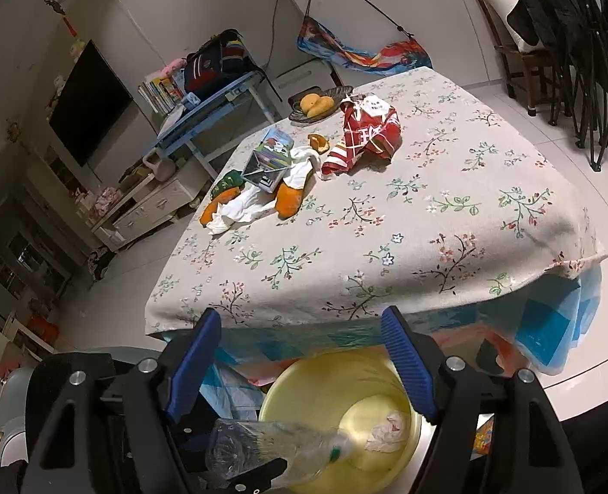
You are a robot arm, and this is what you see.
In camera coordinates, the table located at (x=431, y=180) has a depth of 214 millimetres.
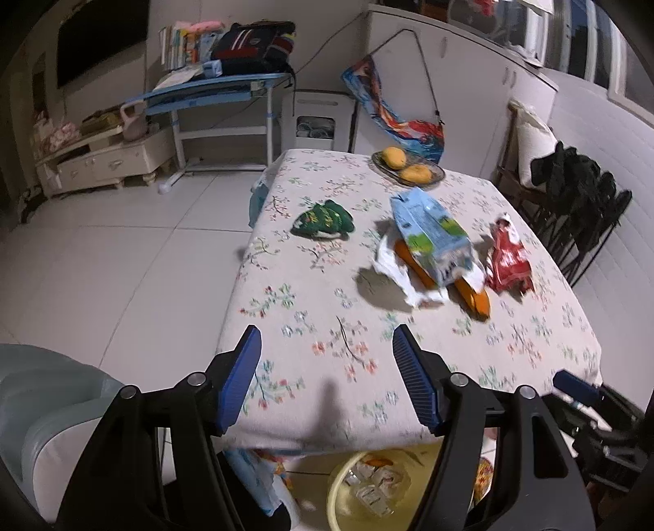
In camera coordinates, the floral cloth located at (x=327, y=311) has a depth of 225 millimetres.
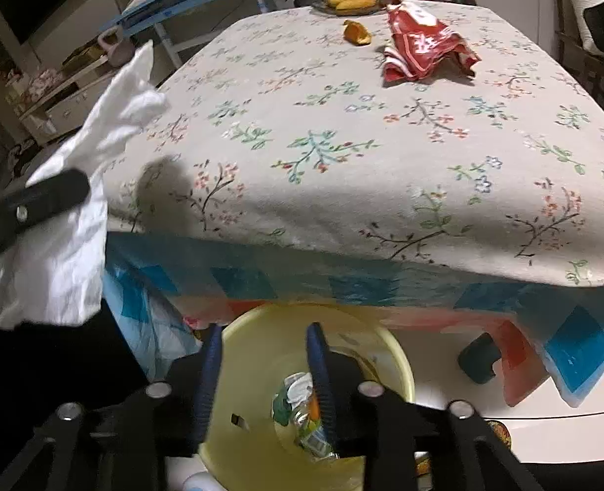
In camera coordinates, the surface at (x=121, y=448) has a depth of 48 millimetres.
